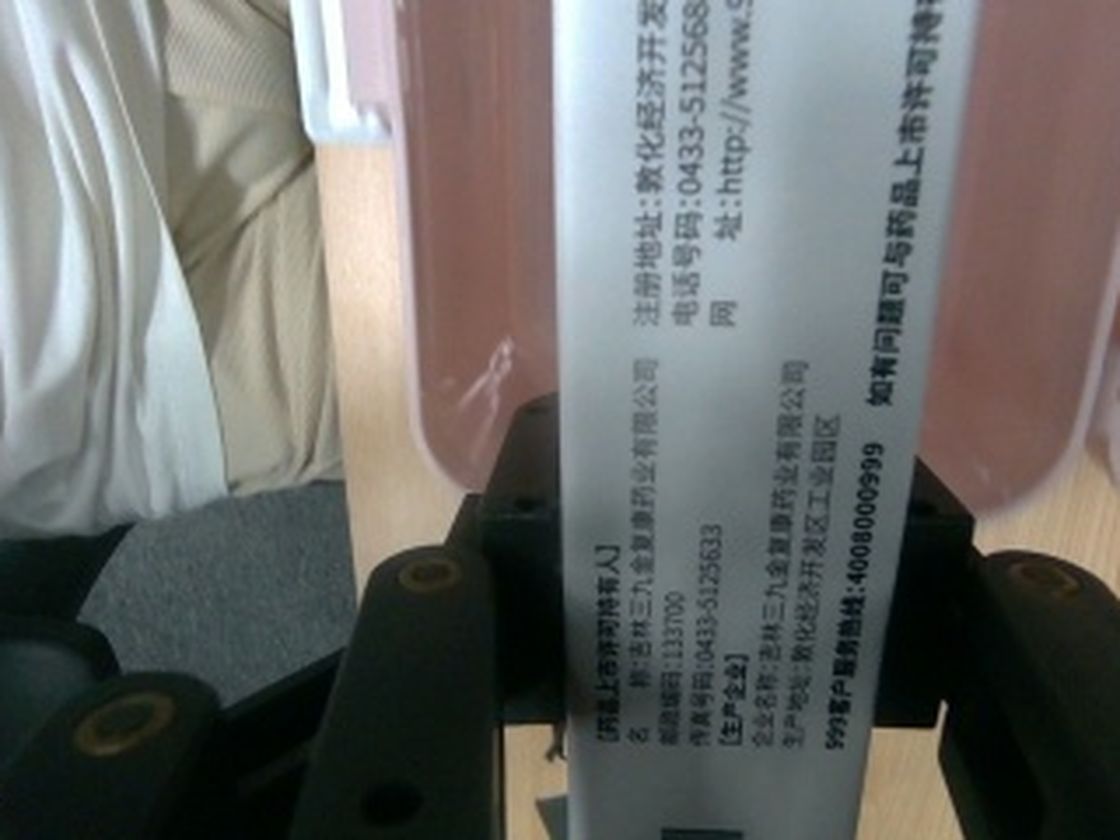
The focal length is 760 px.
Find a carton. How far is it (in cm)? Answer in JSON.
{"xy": [757, 351], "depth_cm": 6.3}
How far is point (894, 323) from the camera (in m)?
0.06
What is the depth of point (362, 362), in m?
0.31
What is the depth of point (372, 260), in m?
0.29
